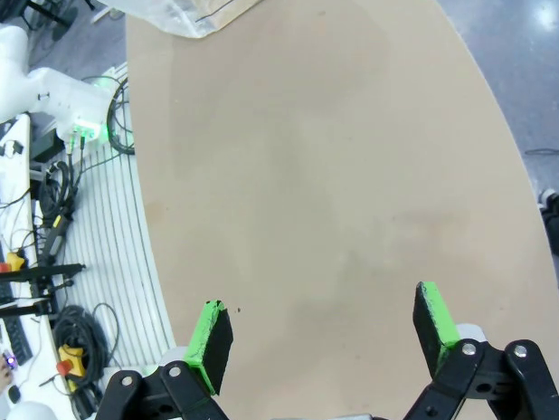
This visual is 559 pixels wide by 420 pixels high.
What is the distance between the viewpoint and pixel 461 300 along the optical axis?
0.379 metres

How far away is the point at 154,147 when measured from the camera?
1.844 ft

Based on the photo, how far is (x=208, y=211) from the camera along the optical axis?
0.511 metres

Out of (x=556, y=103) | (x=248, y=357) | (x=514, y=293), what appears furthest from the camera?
(x=556, y=103)

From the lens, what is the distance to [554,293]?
0.332 m

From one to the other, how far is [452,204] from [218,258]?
1.148 feet

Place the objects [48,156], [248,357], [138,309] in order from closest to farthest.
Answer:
[248,357] → [138,309] → [48,156]

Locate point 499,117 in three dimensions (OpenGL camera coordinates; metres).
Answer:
(0.315, 0.134, -0.383)

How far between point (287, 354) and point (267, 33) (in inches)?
20.47

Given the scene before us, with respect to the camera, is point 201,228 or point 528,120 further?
point 528,120

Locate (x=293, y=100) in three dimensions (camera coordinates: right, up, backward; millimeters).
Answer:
(21, 168, -485)

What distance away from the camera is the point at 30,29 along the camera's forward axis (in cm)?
257.0

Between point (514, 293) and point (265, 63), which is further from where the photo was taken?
point (265, 63)

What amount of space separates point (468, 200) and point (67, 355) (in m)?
0.983

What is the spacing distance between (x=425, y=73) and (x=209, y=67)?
0.365 meters

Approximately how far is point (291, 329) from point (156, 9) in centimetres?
57.8

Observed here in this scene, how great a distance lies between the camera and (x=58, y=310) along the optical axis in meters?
0.802

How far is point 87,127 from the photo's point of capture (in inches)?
30.35

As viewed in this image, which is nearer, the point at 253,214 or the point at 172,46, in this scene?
the point at 253,214

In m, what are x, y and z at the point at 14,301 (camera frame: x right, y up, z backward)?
(-0.876, -0.298, -0.800)

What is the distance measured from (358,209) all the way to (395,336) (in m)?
0.181

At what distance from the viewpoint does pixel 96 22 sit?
6.833 ft

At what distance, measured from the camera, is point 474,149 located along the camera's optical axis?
0.393 m
